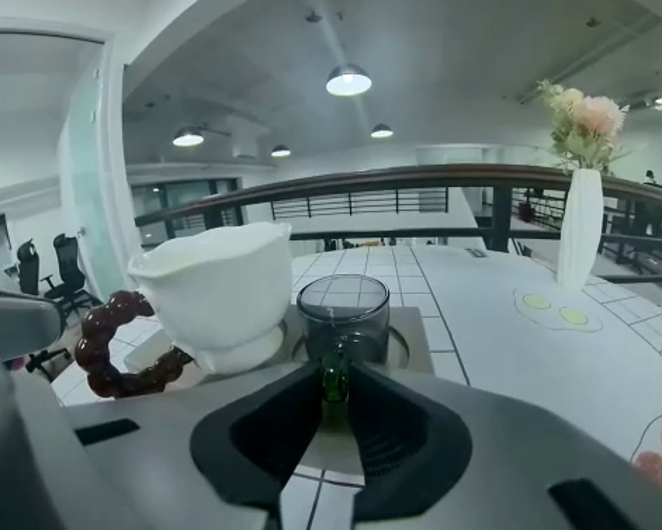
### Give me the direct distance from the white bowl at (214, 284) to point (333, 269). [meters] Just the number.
0.38

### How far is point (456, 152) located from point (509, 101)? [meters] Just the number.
1.70

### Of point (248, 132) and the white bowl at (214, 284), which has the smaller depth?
white bowl at (214, 284)

